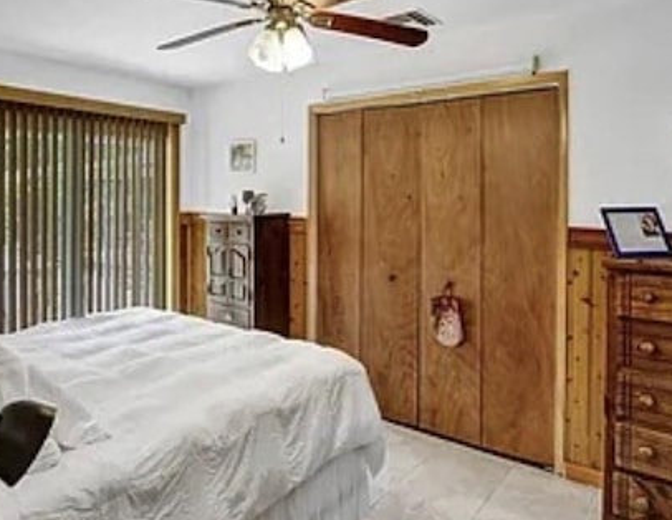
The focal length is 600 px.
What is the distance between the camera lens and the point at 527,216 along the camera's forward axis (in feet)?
10.8

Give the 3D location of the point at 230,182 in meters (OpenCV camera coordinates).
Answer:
(-0.82, -0.60, 4.59)

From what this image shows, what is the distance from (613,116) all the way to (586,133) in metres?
0.14

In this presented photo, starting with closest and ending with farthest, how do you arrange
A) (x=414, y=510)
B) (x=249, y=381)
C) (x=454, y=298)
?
(x=249, y=381) → (x=414, y=510) → (x=454, y=298)

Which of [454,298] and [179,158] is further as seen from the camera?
[179,158]

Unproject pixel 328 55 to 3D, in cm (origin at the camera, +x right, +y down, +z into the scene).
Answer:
(-5, -133, 377)

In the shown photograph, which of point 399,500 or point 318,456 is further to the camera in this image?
point 399,500

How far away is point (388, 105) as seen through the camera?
3689 mm

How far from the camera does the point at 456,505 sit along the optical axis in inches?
115

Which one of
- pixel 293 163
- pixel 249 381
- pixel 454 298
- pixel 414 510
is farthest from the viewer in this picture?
pixel 293 163

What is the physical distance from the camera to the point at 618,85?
2.96m

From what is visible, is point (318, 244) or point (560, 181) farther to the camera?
point (318, 244)

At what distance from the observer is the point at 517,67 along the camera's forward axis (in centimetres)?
320

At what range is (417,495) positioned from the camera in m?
3.00

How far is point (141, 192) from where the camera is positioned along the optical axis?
4452 millimetres

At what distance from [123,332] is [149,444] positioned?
1321mm

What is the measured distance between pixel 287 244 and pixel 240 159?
0.78 m

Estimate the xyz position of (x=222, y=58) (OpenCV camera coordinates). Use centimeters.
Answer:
(-75, -132, 379)

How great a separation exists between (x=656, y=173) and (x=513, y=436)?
1582 mm

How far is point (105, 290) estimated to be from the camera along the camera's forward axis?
4240mm

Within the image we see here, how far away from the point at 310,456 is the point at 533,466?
5.51ft

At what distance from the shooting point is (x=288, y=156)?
423cm

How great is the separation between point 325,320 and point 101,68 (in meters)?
2.33
